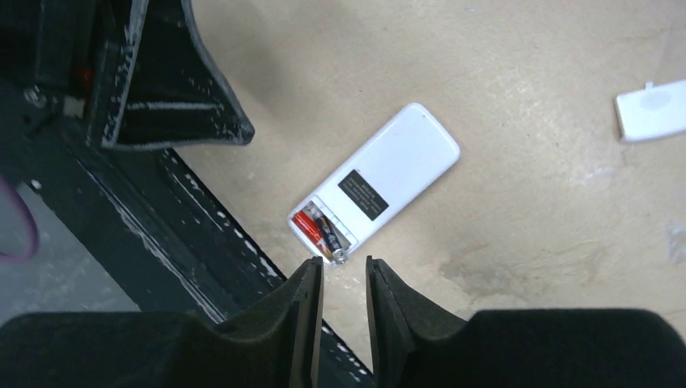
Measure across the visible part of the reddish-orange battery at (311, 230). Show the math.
Physical size ~ 3.8 cm
Edge pixels: (296, 213), (330, 251)
Size in pixels = sqrt((330 - 296)**2 + (251 - 213)**2) = 51 px
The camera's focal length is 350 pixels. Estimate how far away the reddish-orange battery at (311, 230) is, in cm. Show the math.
Distance from the camera = focal length * physical size / size in pixels = 350 * 3.8 / 51 = 26.1 cm
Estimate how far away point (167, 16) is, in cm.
14.1
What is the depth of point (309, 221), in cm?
26.5
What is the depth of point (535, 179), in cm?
26.0
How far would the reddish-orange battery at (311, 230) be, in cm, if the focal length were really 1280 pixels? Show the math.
Distance from the camera = focal length * physical size / size in pixels = 1280 * 3.8 / 51 = 95.4 cm
